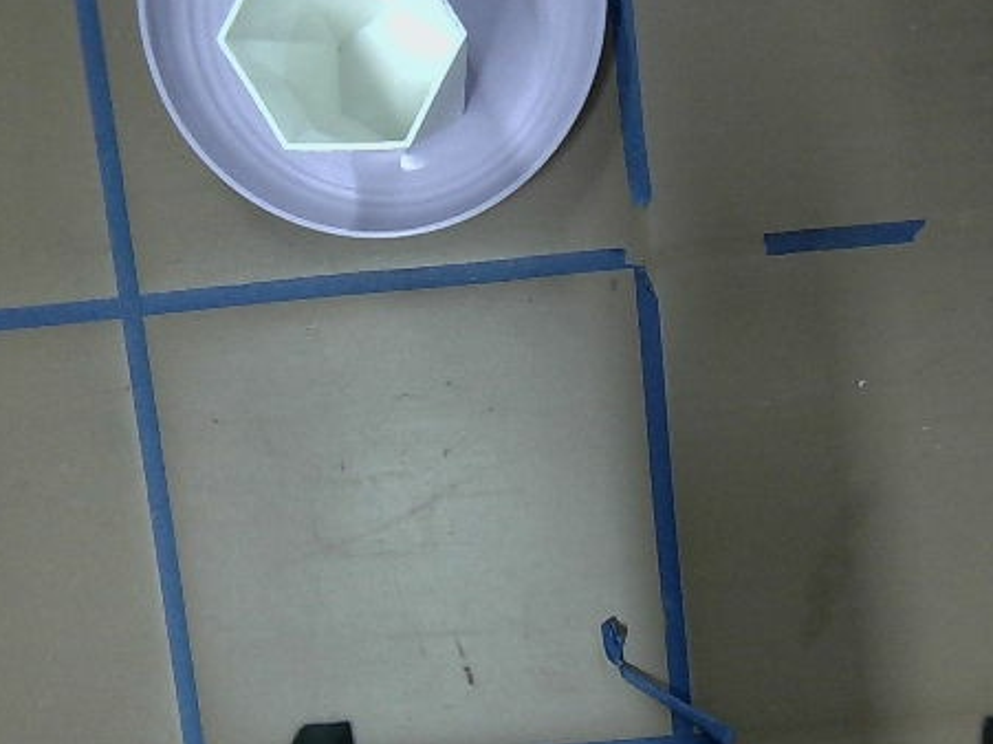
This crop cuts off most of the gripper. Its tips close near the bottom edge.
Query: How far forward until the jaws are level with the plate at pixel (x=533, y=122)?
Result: 30.8 cm forward.
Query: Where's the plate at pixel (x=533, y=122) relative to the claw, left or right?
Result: Left, that's it.
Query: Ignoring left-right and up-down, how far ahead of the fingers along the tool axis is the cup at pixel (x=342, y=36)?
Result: I'd say 31.3 cm.
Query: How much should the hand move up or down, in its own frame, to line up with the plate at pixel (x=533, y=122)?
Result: It's 13.4 cm up.
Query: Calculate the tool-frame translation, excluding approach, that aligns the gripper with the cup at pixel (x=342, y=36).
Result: It's 12.5 cm to the left and 17.2 cm up.
